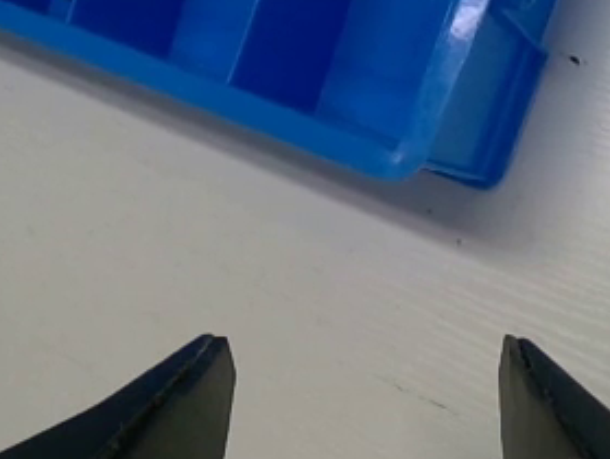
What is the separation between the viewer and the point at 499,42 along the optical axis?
0.849 feet

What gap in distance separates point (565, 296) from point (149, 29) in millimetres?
211

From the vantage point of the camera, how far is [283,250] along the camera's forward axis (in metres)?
0.366

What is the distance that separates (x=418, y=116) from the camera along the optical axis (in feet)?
0.796

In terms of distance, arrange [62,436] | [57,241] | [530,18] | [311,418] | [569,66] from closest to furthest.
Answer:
1. [62,436]
2. [530,18]
3. [569,66]
4. [311,418]
5. [57,241]

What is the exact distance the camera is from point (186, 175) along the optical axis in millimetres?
395

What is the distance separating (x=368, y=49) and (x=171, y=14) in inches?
3.87

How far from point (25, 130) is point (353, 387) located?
222 mm

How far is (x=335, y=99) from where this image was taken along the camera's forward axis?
1.150 ft

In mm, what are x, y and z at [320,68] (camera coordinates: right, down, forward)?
(7, -64, 348)

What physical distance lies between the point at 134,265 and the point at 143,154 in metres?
0.052

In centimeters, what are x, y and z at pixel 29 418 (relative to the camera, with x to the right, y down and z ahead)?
(-13.7, 9.5, 44.3)

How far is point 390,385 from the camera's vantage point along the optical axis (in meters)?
0.337

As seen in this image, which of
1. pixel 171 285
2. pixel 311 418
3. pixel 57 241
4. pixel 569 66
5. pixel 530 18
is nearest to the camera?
pixel 530 18

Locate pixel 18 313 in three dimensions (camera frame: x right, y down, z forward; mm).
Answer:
(-144, 43, 449)

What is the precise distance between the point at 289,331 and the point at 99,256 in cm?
11.2

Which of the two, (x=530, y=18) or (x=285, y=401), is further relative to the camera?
(x=285, y=401)

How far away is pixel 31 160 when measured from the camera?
1.466ft

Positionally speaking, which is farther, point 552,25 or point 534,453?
point 552,25

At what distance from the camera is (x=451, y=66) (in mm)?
238

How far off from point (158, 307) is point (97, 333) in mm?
40

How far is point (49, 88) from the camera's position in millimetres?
442

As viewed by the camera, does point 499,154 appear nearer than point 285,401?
Yes
